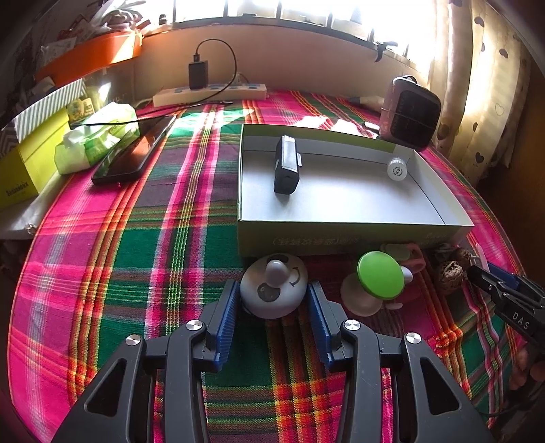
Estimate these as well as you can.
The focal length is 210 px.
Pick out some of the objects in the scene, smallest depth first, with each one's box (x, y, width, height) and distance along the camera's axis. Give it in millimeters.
1. green round knob: [357, 251, 47, 49], 109 mm
2. black power adapter: [274, 135, 27, 60], 172 mm
3. black smartphone: [91, 116, 85, 69], 198 mm
4. open cardboard box: [237, 125, 236, 132], 198 mm
5. white plastic cap: [387, 157, 20, 24], 217 mm
6. pink portable heater: [379, 75, 62, 76], 263 mm
7. black power adapter: [188, 54, 20, 36], 327 mm
8. white power strip: [153, 84, 114, 23], 347 mm

